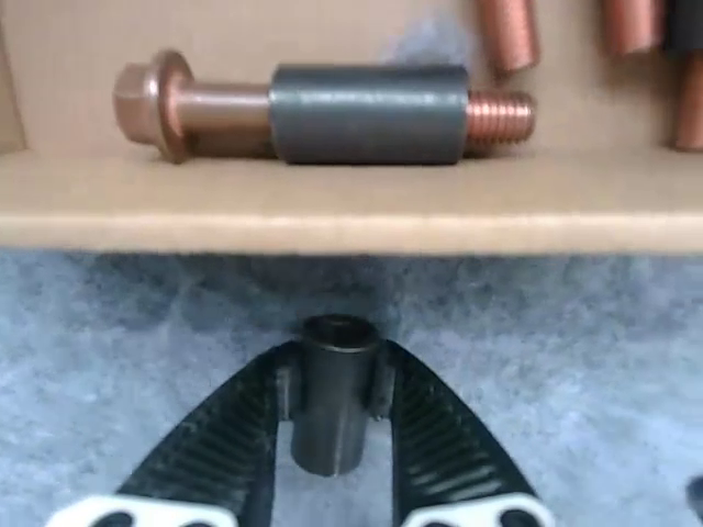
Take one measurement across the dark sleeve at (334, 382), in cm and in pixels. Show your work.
True span: about 3.7 cm
Edge pixels: (325, 476), (341, 315)
Apparent span = sqrt((341 - 325)^2 + (476 - 315)^2) = 162 px
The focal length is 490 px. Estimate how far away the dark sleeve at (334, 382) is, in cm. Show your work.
Depth = focal length * true span / apparent span = 490 * 3.7 / 162 = 11.2 cm
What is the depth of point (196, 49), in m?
0.097
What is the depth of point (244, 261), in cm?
11.4
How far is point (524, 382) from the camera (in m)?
0.120
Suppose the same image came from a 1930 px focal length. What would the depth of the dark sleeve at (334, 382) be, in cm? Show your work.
Depth = focal length * true span / apparent span = 1930 * 3.7 / 162 = 44.1 cm
